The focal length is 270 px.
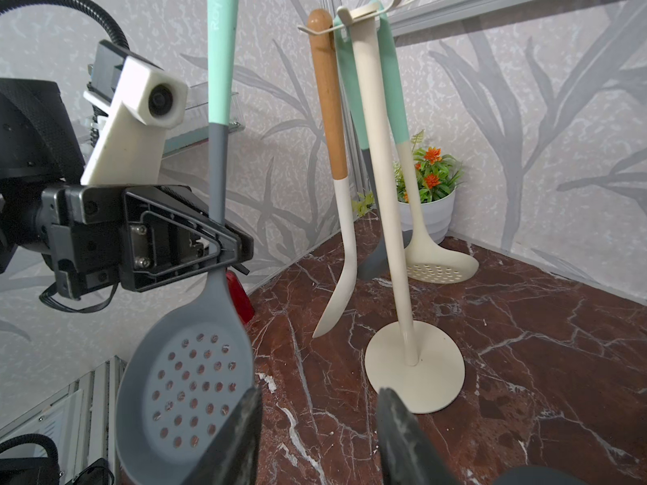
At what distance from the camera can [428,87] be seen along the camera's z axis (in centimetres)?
53.7

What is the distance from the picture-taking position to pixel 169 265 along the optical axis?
0.185m

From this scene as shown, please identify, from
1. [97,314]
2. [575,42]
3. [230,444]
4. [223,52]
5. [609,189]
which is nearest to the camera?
[230,444]

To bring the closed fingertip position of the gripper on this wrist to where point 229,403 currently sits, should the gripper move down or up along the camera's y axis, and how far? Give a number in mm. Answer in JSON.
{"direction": "down", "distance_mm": 37}

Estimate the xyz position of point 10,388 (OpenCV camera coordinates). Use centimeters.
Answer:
(-58.2, 25.3, 49.0)

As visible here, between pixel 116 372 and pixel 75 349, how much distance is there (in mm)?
91

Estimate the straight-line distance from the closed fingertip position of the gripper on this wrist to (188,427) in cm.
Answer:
11.1

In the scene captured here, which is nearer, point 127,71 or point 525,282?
point 127,71

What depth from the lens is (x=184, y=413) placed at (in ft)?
0.526

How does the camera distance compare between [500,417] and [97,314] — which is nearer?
[500,417]

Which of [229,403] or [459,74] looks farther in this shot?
[459,74]

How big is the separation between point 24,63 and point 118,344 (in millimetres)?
486

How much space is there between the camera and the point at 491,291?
47.7 centimetres

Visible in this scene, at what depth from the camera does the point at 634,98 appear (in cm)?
34.4

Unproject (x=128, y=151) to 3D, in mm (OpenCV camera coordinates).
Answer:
(-130, -57, 179)

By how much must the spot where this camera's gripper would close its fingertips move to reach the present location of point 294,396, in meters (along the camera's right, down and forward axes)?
(-0.043, 0.169, 0.322)

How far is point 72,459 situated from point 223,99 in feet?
1.911

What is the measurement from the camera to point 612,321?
15.44 inches

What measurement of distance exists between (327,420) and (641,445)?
33.7 centimetres

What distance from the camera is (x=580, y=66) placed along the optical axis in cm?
36.5

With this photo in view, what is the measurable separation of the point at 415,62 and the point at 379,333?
0.479 m

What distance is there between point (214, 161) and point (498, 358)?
434mm

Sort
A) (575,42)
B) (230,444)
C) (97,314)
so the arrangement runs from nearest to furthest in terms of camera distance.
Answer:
(230,444) → (575,42) → (97,314)

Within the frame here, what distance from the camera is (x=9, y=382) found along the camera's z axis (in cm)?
48.6

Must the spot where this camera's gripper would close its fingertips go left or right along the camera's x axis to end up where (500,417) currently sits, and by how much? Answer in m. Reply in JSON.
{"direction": "right", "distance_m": 0.216}

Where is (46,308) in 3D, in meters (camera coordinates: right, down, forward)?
(-0.507, 0.113, 0.484)

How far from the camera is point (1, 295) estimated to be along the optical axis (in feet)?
1.454
